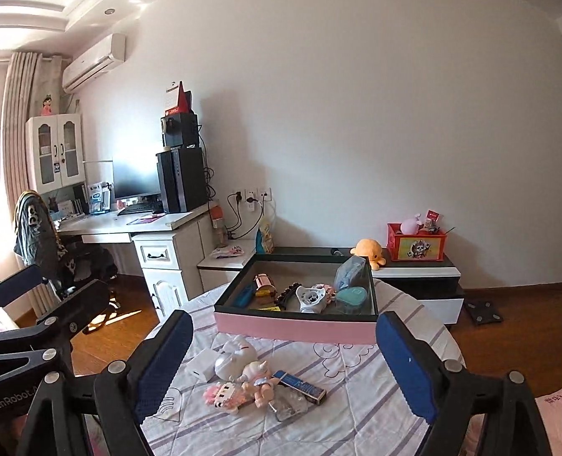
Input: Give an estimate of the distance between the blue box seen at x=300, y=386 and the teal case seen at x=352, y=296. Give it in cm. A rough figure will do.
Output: ~21 cm
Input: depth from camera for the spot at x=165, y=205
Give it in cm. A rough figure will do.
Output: ~139 cm
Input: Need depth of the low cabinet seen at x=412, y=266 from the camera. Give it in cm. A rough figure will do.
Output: ~126 cm
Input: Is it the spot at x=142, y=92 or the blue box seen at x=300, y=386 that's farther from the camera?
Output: the spot at x=142, y=92
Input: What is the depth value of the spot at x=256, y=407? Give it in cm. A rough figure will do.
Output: ~27 cm
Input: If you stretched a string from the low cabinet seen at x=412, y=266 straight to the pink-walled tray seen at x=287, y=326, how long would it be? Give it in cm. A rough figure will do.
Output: ~111 cm
